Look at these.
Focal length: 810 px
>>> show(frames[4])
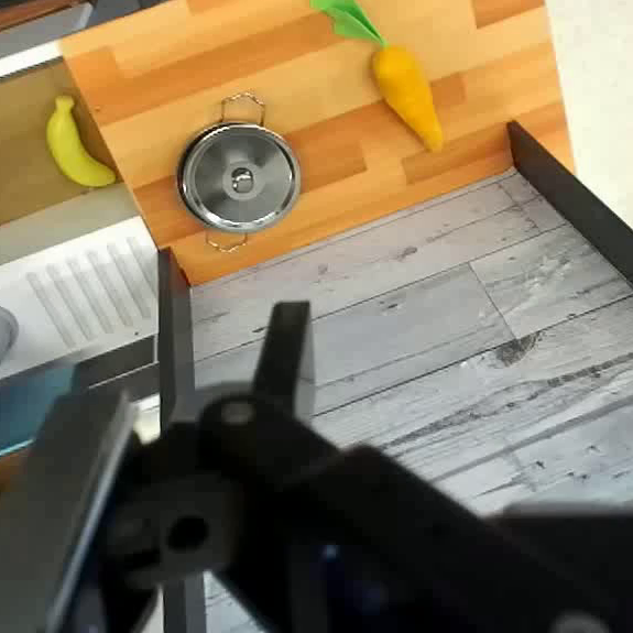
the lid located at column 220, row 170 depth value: 26.0 inches
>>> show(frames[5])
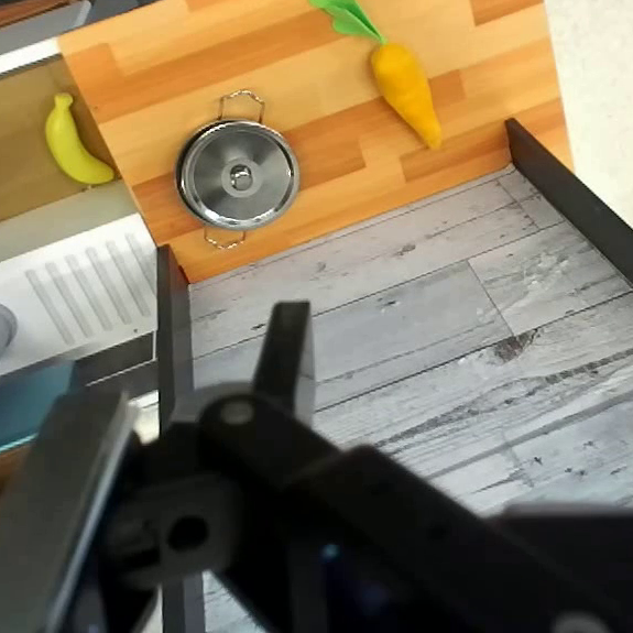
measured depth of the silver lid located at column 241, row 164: 26.0 inches
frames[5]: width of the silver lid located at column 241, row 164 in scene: 3.9 inches
